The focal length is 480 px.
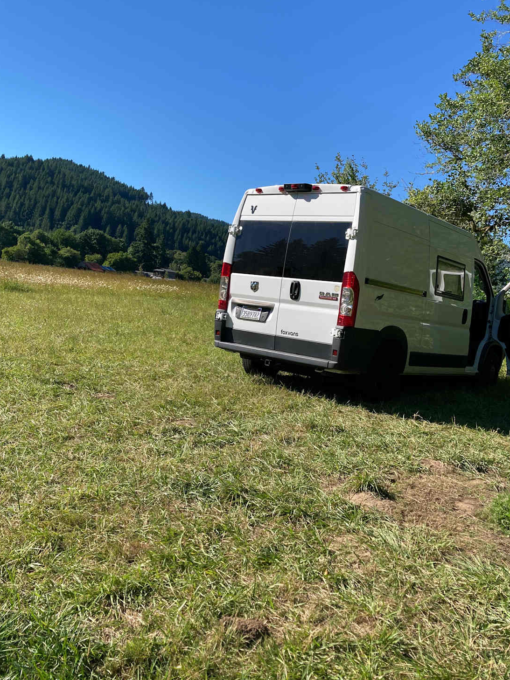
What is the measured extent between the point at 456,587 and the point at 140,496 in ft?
6.23

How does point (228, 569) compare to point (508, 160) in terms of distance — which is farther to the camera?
point (508, 160)

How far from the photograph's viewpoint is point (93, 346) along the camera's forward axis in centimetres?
851

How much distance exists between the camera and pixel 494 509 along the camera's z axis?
3.32 metres

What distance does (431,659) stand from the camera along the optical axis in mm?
1962

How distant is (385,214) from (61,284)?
18546mm

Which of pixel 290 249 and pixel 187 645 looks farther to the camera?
pixel 290 249

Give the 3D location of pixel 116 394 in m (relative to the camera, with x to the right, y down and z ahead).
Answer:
(-1.66, 0.64, 5.67)

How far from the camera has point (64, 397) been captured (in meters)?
5.30

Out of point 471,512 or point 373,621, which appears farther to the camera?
point 471,512

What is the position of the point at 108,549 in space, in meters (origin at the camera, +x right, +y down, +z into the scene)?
(-0.77, 1.10, 2.53)

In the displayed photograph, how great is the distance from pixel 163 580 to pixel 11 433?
2441 millimetres

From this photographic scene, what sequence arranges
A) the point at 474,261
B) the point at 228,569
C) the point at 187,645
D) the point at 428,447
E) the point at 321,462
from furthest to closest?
the point at 474,261 > the point at 428,447 > the point at 321,462 > the point at 228,569 > the point at 187,645

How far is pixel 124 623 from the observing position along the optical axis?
2029 millimetres

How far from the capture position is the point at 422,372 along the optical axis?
7.29 m

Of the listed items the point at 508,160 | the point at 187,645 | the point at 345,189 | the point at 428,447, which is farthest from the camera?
the point at 508,160

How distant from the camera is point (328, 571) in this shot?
249cm

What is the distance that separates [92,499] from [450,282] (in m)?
6.44

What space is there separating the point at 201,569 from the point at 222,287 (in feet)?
16.7

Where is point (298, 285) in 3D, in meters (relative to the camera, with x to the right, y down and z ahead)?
(0.56, -0.72, 6.24)

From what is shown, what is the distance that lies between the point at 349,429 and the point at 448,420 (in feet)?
5.56

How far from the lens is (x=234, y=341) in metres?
6.90

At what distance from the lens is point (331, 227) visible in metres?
6.01
